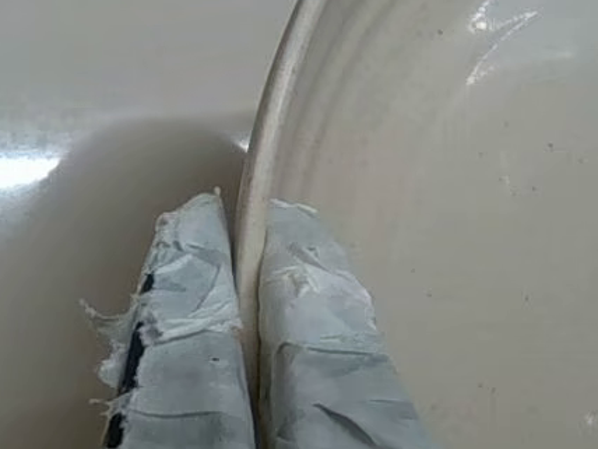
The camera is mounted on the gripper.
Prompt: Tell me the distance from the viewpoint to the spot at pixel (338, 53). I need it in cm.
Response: about 15.3 cm

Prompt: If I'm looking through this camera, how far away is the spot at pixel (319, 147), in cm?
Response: about 15.3 cm

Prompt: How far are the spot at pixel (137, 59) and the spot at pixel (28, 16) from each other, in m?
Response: about 0.030 m

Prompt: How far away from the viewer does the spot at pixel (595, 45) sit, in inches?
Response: about 7.0 in

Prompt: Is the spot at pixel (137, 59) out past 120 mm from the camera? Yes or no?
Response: yes

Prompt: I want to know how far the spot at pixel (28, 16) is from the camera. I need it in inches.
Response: about 8.9 in

